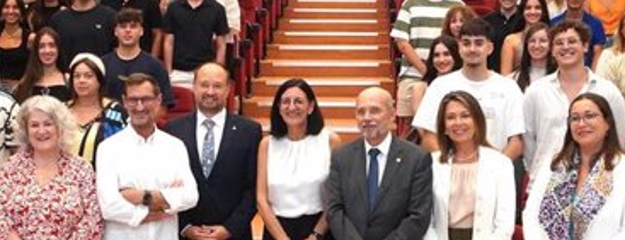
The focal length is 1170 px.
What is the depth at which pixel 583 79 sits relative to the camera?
5307mm

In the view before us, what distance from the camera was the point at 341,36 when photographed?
36.5 feet

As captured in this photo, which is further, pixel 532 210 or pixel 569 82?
pixel 569 82

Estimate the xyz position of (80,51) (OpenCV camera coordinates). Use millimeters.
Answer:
(-1326, -390, 6665)

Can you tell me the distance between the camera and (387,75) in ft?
32.3

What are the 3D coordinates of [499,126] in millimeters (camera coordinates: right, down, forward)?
(831, 30, 5214)

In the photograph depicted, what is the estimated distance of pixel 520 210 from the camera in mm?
5557

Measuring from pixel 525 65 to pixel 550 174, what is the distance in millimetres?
1531

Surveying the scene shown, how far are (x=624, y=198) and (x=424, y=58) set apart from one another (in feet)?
9.26

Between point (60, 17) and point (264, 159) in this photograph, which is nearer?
point (264, 159)

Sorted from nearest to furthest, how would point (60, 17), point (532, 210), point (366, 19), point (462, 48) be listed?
1. point (532, 210)
2. point (462, 48)
3. point (60, 17)
4. point (366, 19)

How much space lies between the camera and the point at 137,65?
5.88 m

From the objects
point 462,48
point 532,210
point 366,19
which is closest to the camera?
point 532,210

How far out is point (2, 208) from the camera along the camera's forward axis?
14.3ft

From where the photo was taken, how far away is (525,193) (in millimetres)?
5381

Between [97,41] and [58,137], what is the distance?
2353mm

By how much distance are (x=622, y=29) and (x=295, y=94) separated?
238cm

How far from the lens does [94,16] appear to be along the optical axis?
265 inches

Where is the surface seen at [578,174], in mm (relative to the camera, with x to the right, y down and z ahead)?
(976, 200, 4327)

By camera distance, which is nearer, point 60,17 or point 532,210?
point 532,210

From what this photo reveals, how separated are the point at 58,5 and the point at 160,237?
11.1 ft

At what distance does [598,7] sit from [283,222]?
4.52 meters

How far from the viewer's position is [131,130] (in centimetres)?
458
